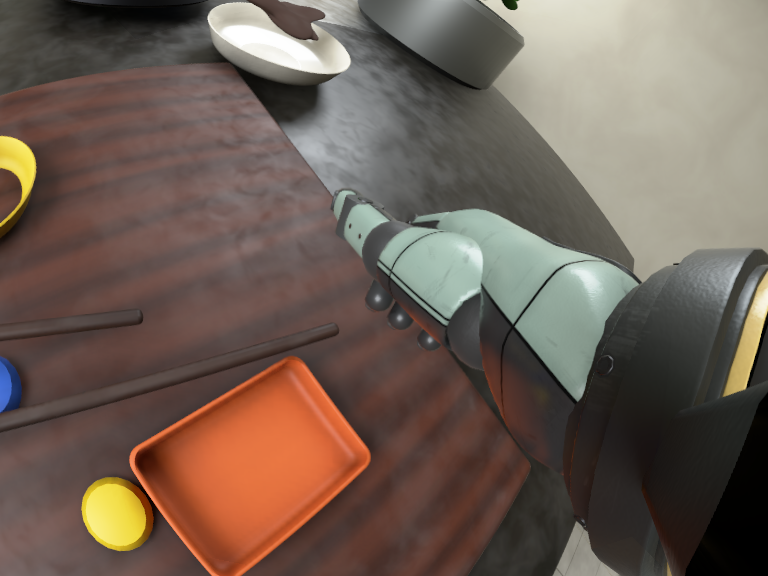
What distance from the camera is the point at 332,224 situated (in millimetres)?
346

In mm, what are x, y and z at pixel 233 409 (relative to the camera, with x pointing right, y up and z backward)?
(-96, -77, -212)

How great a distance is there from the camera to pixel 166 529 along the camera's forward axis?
152 millimetres

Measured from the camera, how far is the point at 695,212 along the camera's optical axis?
1283 millimetres

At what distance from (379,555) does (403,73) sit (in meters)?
0.884

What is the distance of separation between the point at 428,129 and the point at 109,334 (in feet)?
2.047

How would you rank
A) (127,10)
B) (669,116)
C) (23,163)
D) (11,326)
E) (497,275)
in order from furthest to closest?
(669,116) > (127,10) > (23,163) > (11,326) > (497,275)

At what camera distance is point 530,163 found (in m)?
0.918

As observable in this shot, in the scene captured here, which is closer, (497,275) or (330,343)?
(497,275)

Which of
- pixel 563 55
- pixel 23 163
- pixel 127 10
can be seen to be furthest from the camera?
pixel 563 55

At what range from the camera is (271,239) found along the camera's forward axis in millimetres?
298

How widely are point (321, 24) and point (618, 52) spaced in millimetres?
1450

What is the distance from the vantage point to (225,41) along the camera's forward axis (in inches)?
14.59

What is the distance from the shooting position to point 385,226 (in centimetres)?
12.0

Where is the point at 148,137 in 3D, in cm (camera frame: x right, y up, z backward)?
(-21.9, 14.0, -27.4)

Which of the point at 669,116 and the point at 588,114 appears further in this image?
the point at 588,114

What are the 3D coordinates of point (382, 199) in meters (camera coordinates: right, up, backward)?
(-0.002, 0.111, -0.454)

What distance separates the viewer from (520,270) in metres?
0.077

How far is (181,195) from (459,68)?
3.011ft

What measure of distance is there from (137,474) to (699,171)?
6.627 feet

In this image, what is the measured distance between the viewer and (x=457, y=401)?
0.320m

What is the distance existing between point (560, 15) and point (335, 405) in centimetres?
200.0

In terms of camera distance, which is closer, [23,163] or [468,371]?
[23,163]
